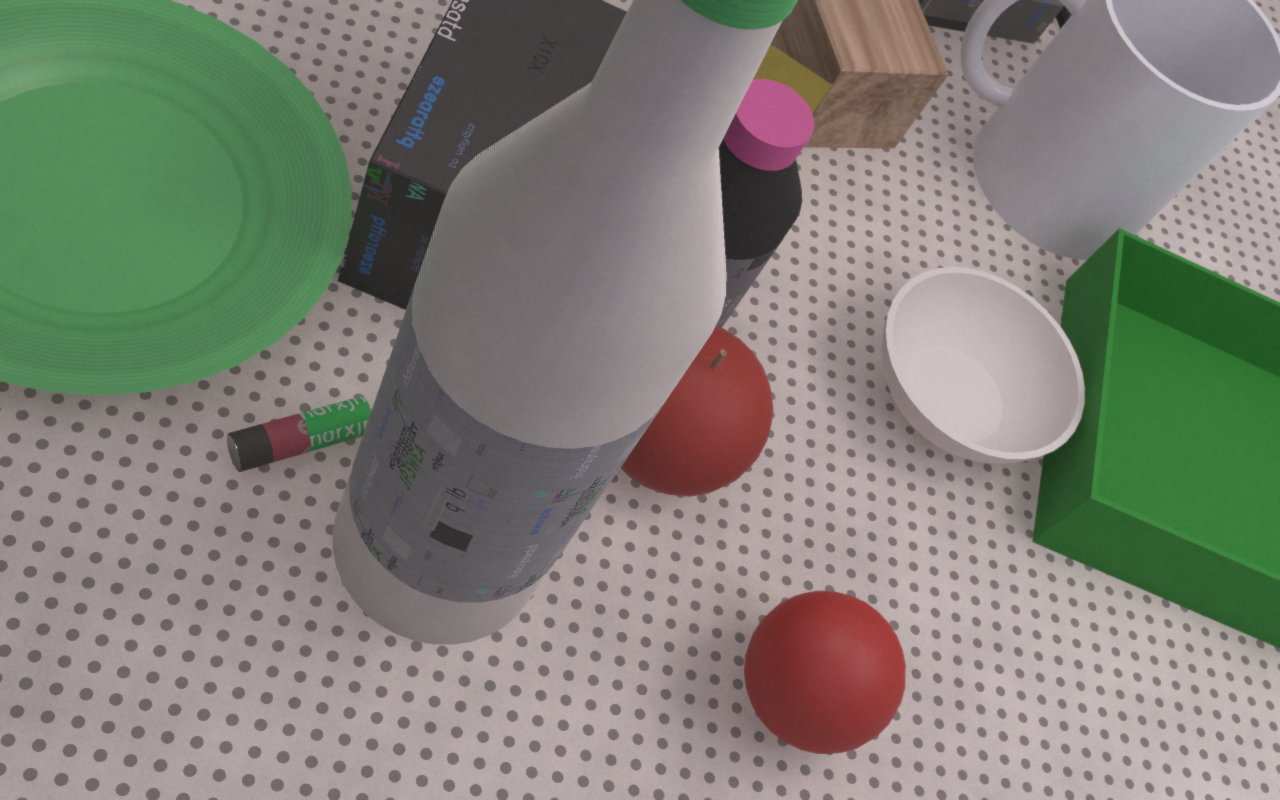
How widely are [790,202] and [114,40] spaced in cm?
27.3

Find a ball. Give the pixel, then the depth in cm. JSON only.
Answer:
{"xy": [825, 672], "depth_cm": 48.5}

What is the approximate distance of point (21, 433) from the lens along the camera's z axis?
1.613ft

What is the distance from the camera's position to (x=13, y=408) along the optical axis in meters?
0.495

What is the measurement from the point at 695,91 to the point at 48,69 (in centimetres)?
36.0

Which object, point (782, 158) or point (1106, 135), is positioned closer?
point (782, 158)

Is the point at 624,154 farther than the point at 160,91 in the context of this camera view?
No

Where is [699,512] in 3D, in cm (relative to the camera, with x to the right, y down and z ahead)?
(2.3, 4.4, 56.2)

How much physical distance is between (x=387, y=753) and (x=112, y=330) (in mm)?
178

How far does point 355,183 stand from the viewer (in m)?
0.586

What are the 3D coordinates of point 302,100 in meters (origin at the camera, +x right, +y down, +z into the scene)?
(-0.135, -0.119, 0.579)

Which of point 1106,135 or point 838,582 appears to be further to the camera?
point 1106,135

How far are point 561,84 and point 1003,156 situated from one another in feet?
0.808

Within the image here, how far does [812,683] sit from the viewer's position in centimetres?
48.5

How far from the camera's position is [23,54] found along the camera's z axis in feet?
1.819

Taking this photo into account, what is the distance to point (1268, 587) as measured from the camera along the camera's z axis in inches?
23.15

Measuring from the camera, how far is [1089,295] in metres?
0.656

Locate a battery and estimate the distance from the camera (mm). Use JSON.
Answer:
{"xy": [298, 433], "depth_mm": 509}

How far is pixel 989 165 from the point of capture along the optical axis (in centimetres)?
69.6
